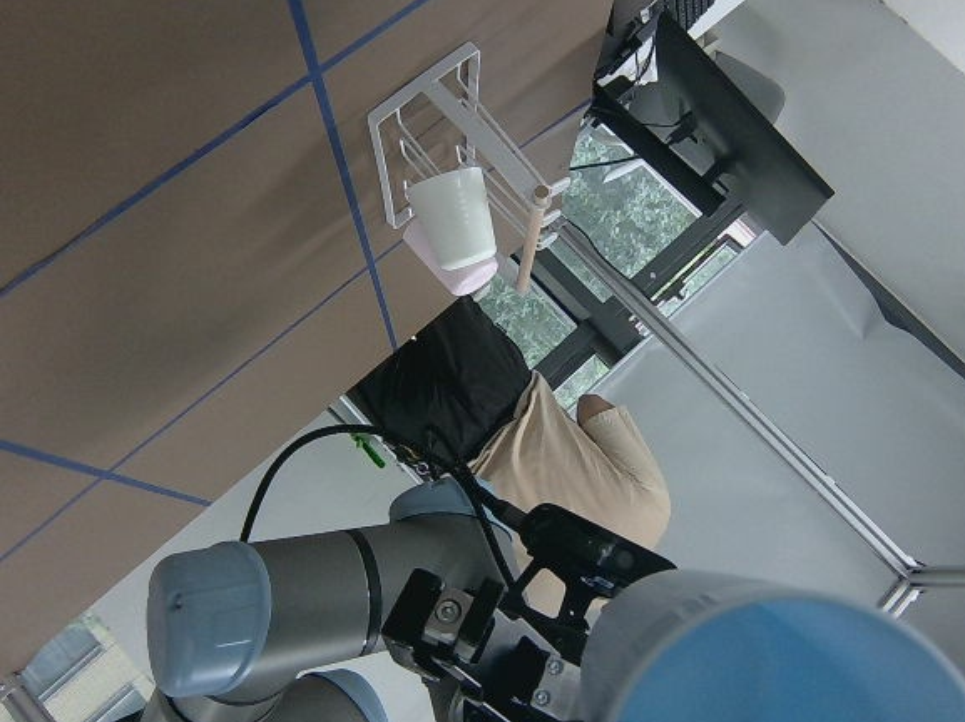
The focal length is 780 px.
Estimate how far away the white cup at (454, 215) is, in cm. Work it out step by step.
Actual size ≈ 8.6 cm
Edge pixels: (441, 174), (471, 264)
Size in the image = sqrt((471 - 441)^2 + (264 - 174)^2) = 95 px
Distance = focal length * actual size / size in the image = 780 * 8.6 / 95 = 70.6 cm
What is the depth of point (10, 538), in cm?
83.8
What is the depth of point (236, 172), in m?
0.64
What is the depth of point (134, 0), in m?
0.45
